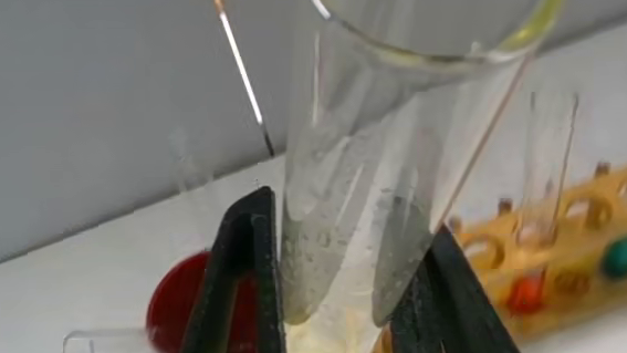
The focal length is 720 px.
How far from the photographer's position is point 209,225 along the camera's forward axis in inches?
21.12

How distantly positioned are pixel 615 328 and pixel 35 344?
1.273ft

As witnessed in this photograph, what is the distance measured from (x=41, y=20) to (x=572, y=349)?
0.38 metres

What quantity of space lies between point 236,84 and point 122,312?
0.18m

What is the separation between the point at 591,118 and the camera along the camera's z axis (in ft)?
1.74

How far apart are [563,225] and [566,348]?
9.3cm

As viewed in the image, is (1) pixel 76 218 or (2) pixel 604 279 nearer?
(2) pixel 604 279

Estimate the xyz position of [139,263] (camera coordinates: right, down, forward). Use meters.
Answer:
(-0.131, 0.066, 0.526)

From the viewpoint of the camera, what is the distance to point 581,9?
570mm

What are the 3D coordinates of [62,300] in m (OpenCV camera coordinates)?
(-0.189, 0.093, 0.520)

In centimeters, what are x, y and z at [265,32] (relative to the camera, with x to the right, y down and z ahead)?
(-3.3, -9.7, 49.5)

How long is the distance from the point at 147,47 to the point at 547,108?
29.2cm

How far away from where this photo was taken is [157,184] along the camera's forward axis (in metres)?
0.56

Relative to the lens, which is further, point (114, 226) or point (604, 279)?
point (114, 226)

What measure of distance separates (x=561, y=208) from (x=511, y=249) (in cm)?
3.5

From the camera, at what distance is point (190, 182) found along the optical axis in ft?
1.85

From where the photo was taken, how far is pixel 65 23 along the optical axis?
44.3 cm

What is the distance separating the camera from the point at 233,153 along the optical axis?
55.9cm

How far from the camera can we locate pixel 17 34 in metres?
0.44

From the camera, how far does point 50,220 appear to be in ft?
1.79
